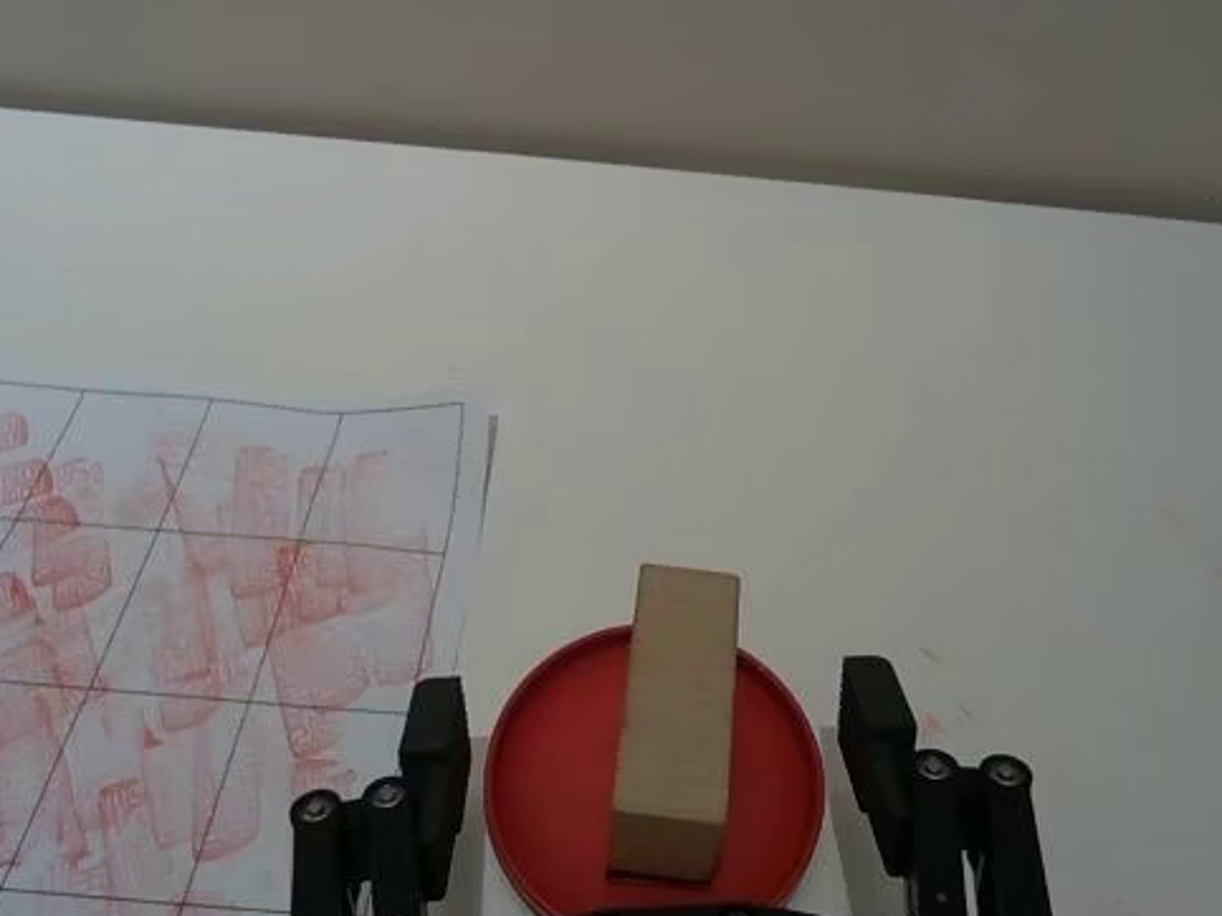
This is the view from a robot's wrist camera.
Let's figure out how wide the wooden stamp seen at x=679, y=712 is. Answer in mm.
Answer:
18 mm
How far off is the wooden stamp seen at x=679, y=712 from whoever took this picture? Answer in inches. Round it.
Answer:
7 in
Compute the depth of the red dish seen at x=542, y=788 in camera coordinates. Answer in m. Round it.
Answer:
0.19 m
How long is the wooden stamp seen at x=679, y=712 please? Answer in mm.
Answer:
54 mm
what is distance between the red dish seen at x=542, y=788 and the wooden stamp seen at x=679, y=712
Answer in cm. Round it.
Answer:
4 cm
